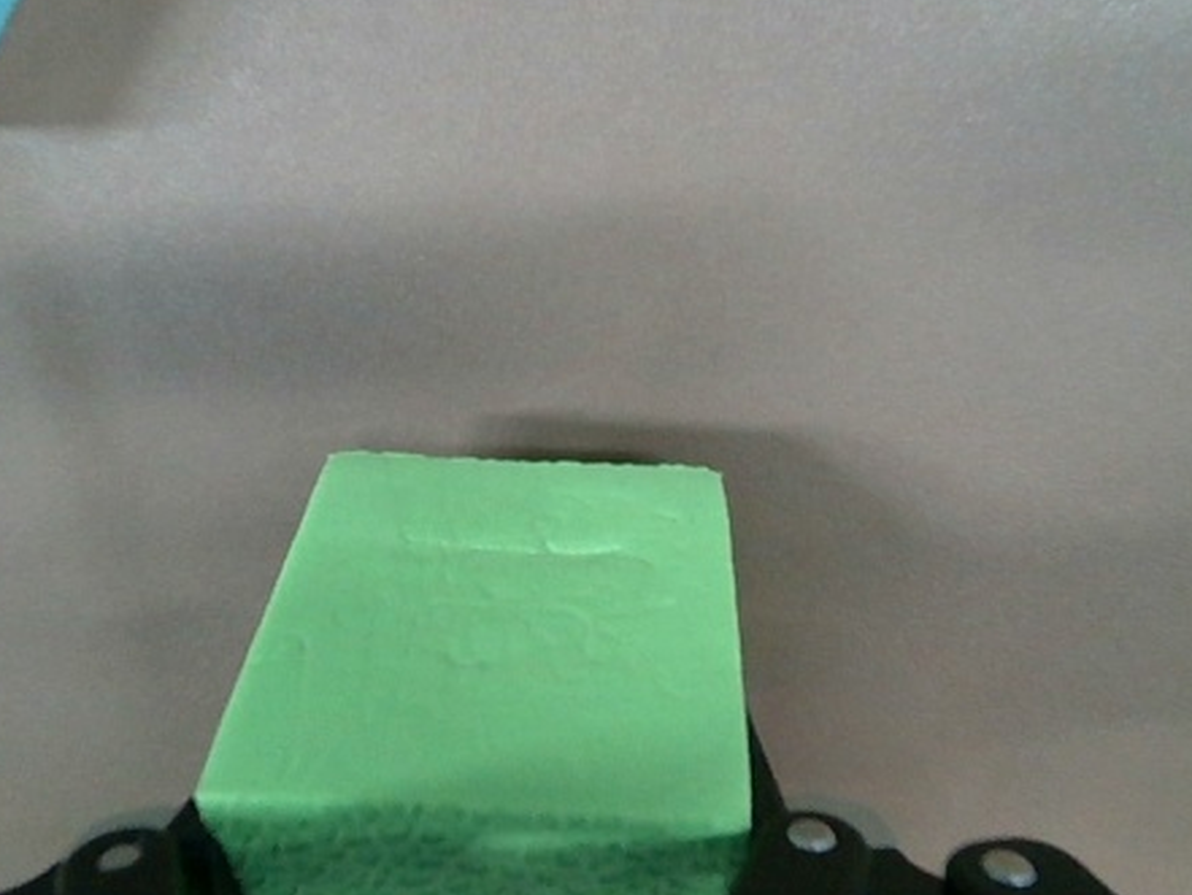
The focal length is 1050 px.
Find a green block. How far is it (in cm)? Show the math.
Location: (474, 785)
Edge pixels: (222, 724), (744, 724)
Apparent span = 744 - 222 = 522 px
Physical span ~ 5.9 cm
Depth = focal length * physical span / apparent span = 1050 * 5.9 / 522 = 11.9 cm
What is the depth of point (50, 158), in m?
0.183
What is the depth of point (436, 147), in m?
0.174
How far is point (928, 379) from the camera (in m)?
0.171
